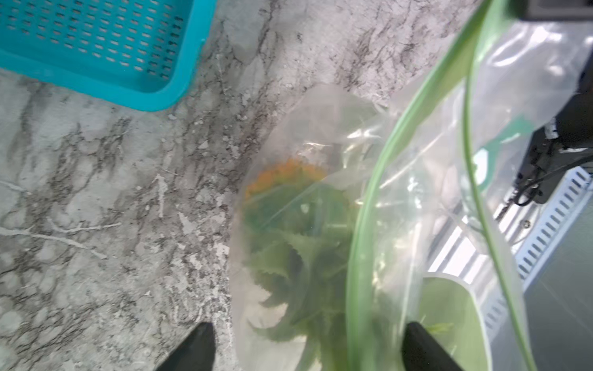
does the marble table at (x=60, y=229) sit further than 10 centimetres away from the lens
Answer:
Yes.
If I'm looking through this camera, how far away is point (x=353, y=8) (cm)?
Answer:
31.5
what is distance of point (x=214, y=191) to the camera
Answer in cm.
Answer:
31.3
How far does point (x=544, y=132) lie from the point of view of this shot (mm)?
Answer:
329
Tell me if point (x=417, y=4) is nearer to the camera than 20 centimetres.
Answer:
No.
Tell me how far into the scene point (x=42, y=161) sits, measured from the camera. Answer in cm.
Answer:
29.7
